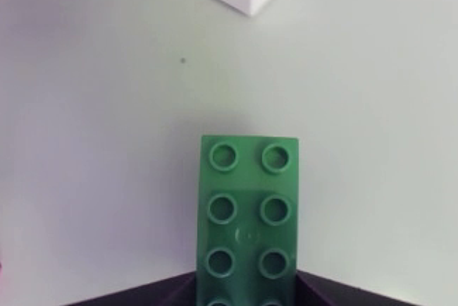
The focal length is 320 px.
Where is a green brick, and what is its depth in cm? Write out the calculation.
Pixel: (248, 162)
Edges: (197, 233), (296, 235)
Size in the image = √((296 - 197)² + (235 - 233)²) = 99 px
True size ≈ 3.0 cm
Distance from the camera = focal length × true size / size in the image = 320 × 3.0 / 99 = 9.7 cm
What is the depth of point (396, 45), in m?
0.142
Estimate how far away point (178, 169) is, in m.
0.137
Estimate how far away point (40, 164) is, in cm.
13.7
